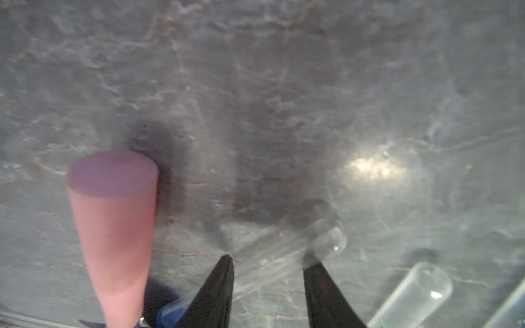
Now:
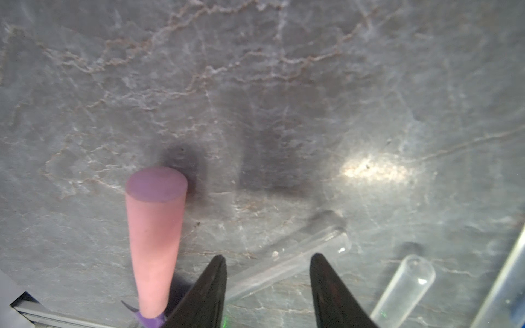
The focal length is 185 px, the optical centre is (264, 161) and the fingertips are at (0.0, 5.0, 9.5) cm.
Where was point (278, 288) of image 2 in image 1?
[266, 294]
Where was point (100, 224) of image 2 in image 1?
[52, 218]
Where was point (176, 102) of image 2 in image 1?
[133, 57]
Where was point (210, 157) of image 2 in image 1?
[182, 138]
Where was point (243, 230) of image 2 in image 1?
[226, 230]
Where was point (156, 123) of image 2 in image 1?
[108, 89]
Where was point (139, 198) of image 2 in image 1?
[90, 193]
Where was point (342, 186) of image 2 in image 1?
[350, 179]
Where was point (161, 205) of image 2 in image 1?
[124, 199]
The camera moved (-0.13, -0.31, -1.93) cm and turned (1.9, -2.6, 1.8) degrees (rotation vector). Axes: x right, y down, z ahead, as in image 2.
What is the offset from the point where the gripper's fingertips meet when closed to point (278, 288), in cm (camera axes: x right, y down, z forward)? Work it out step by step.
Match in image 1: (266, 294)
Lens distortion: small
Corrected for the turn = (266, 294) rotated by (-1.9, 2.6, -1.8) degrees = (279, 304)
Shift in y = 304 - 288 = 16 px
Pixels from centre = 304 - 161 = 143 px
Depth = (focal length * move down - pixels from centre * move ahead) / shift = (185 * (-0.31) - 143 * (-1.93)) / 16 = (-57.35 - (-275.99)) / 16 = 218.64 / 16 = 13.7 cm
Right of the camera ~ 1.1 cm
Down from the camera ~ 8.8 cm
From the fingertips = (right, down, depth) - fingertips = (1.1, 8.8, 13.7) - (0.0, 5.0, 9.5) = (1.1, 3.8, 4.2) cm
Between the fingers? no
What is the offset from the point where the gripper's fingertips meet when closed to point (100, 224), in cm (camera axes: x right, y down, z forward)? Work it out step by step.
Match in image 1: (52, 218)
Lens distortion: small
Corrected for the turn = (52, 218) rotated by (-1.9, 2.6, -1.8) degrees = (70, 228)
Shift in x = 70 - 100 = -30 px
Pixels from centre = 70 - 264 = -194 px
Depth = (focal length * move right - pixels from centre * move ahead) / shift = (185 * (-0.13) - (-194) * (-1.93)) / (-30) = (-24.05 - 374.42) / (-30) = -398.47 / (-30) = 13.3 cm
Right of the camera ~ -11.9 cm
Down from the camera ~ 4.3 cm
From the fingertips = (right, down, depth) - fingertips = (-11.9, 4.3, 13.3) - (0.0, 5.0, 9.5) = (-11.9, -0.7, 3.8) cm
Between the fingers? no
